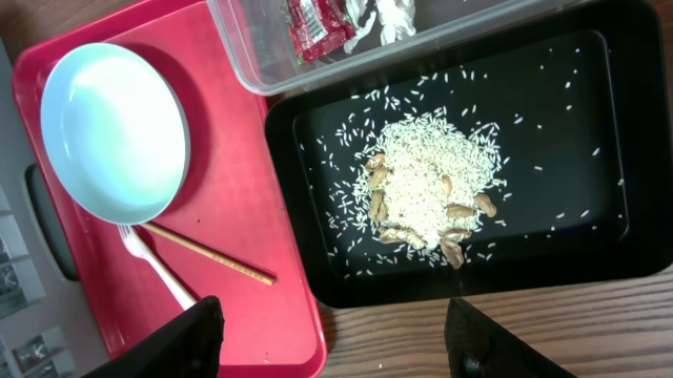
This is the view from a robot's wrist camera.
From this vantage point, how far off is the shallow black rectangular tray seen at x=589, y=137 (centimetres)? Leave out the unit.
25.6
Less than 10 cm from the camera: is that where the point at x=274, y=66 is? Yes or no?
no
Depth of the point at x=435, y=55 from the viewer (centimetres)? Leave out the unit.
26.1
